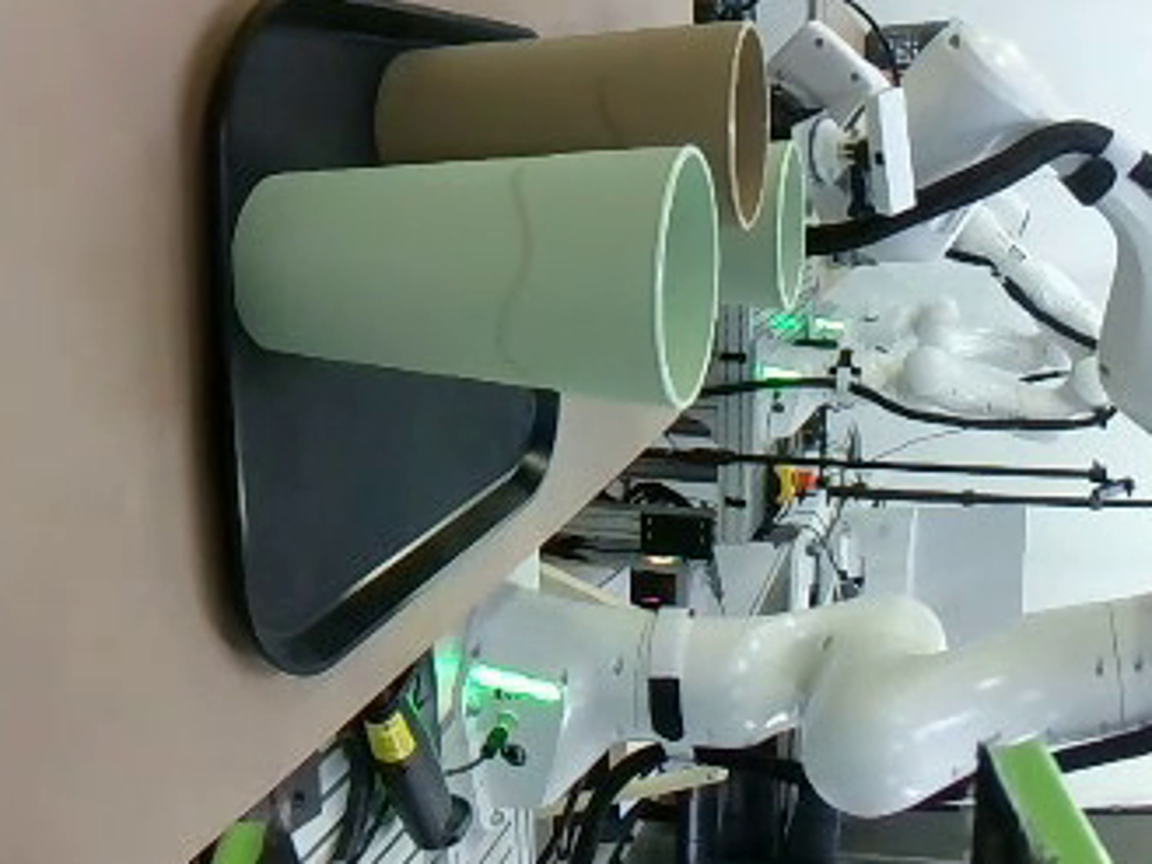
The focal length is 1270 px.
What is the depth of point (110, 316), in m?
0.359
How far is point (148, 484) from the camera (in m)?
0.383
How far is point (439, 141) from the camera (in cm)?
49.4
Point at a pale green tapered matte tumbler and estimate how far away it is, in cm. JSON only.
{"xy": [537, 267], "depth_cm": 37.1}
